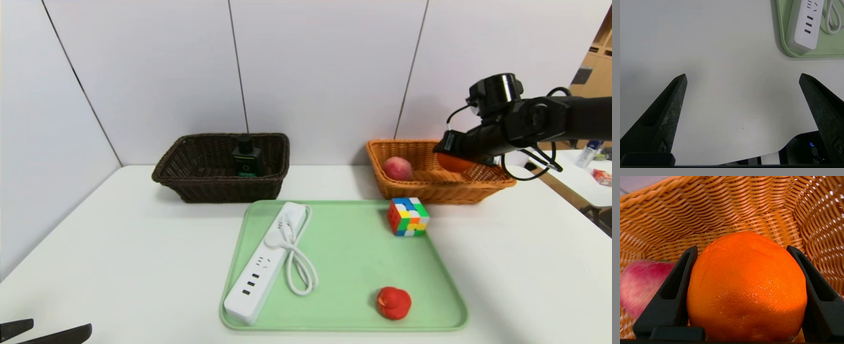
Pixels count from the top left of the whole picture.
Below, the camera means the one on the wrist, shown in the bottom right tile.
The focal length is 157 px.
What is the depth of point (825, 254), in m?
0.181
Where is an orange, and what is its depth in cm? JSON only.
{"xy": [746, 286], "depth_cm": 7.2}
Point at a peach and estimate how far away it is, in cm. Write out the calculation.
Pixel: (640, 283)
Edge pixels: (622, 305), (654, 261)
Apparent size = √((654 − 622)² + (305 − 261)²) = 54 px
True size ≈ 6.2 cm
Distance = focal length × true size / apparent size = 157 × 6.2 / 54 = 18.0 cm
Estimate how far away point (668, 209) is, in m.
0.195
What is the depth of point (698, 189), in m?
0.174
